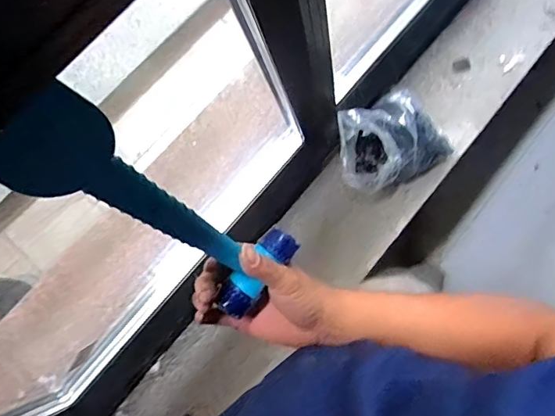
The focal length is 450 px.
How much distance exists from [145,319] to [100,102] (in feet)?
3.467

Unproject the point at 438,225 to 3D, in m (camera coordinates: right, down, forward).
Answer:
(0.625, 0.069, 1.688)

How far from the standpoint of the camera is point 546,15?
0.822m

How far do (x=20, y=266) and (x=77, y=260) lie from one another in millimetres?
925

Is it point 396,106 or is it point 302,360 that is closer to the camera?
point 302,360

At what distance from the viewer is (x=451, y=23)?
0.849 m

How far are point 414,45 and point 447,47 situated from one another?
0.075 meters

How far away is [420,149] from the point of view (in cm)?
77.9

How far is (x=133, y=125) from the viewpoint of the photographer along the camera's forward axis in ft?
5.515

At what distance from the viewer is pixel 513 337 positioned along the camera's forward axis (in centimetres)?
41.9

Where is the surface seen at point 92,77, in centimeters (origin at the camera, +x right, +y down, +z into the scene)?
(-58.6, -42.8, 156.5)

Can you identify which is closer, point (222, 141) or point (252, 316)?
point (252, 316)

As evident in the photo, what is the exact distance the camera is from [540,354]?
0.408m

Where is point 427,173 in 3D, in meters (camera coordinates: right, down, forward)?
(0.280, -0.065, 0.807)

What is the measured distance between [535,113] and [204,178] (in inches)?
45.36

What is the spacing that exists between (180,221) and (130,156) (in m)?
1.386

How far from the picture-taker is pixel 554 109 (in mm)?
1338

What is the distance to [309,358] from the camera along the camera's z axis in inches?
17.57

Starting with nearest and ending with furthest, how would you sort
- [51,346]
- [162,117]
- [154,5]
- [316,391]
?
1. [316,391]
2. [51,346]
3. [154,5]
4. [162,117]

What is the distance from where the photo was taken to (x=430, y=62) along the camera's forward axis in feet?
2.774

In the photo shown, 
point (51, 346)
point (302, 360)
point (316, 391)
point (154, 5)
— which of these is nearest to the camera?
point (316, 391)

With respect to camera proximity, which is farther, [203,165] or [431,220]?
[431,220]

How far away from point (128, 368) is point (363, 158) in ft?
1.760
